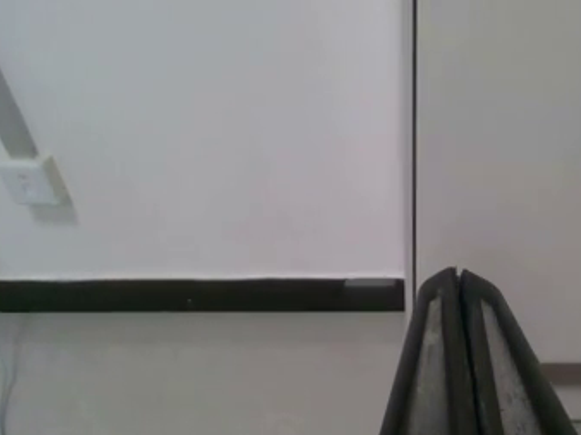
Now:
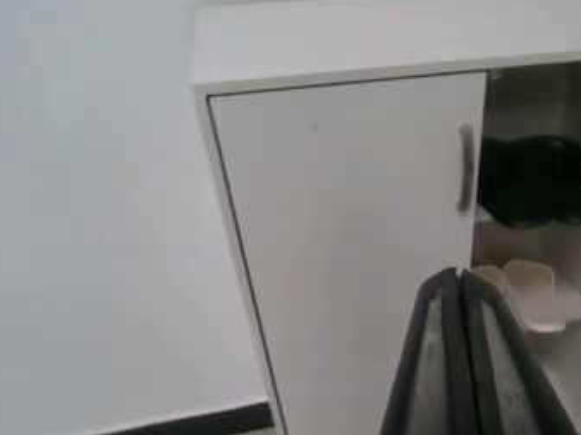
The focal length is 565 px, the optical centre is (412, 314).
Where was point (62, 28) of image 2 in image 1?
out of view
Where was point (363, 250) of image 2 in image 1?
out of view
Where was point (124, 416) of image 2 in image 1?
[247, 265]
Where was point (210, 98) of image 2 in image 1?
out of view
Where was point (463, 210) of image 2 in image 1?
out of view
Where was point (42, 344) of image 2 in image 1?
[185, 160]
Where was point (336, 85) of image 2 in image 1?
out of view
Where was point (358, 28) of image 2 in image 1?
out of view
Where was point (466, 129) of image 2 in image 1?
out of view
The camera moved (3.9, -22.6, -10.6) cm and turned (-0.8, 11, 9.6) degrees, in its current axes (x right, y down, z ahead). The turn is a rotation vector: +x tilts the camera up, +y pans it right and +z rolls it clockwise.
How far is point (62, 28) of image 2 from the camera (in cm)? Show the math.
In image 1: out of view, so can't triangulate
Depth by eye ≈ 63.9 cm
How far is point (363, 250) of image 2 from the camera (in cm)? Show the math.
In image 1: out of view, so can't triangulate
Depth by eye ≈ 59.4 cm
